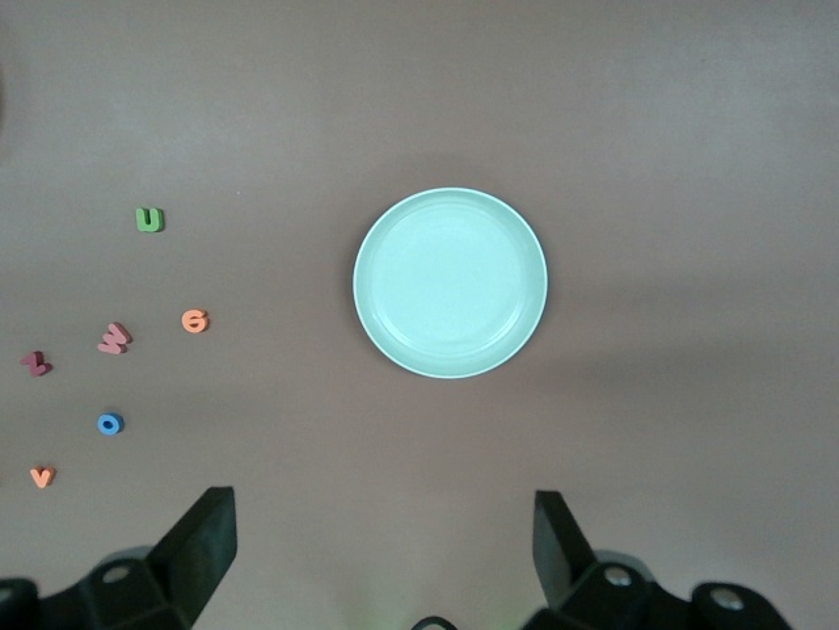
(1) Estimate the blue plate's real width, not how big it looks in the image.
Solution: about 197 mm
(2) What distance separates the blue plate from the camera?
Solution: about 538 mm
